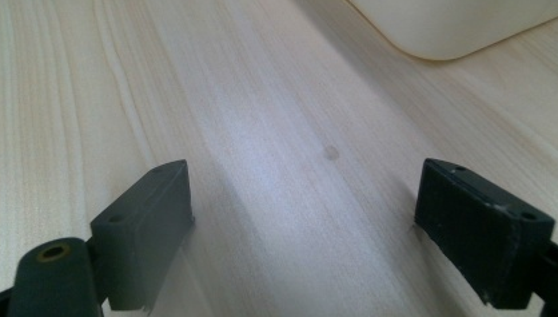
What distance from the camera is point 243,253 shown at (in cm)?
9.8

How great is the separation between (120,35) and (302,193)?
129 millimetres

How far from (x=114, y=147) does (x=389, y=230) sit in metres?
0.11

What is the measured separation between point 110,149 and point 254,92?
65 millimetres

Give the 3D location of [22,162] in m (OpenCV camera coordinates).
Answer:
(-0.105, 0.002, 0.117)

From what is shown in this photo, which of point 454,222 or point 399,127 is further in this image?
point 399,127

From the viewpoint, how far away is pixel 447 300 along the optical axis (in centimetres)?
9.0

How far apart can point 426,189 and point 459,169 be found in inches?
0.40

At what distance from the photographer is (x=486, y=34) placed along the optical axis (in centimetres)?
12.7

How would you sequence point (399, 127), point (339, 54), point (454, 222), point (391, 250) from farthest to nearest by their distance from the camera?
point (339, 54) → point (399, 127) → point (391, 250) → point (454, 222)

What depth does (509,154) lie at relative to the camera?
0.11 metres

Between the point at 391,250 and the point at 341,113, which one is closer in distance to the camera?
the point at 391,250

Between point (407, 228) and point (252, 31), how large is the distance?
119mm

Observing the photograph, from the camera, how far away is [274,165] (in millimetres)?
114

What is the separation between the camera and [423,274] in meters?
0.09

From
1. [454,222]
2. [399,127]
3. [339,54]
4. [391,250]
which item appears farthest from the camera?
[339,54]

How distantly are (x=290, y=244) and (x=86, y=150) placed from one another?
0.302 ft

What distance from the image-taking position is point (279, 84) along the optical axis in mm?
133

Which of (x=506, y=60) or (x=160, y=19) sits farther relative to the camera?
(x=160, y=19)

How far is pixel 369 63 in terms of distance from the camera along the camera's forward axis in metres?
0.14

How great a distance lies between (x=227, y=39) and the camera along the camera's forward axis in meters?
0.15

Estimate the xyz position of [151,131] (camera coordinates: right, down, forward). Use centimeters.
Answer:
(-5.4, -1.1, 12.2)

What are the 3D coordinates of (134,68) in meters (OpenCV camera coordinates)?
(-0.071, -0.044, 0.140)
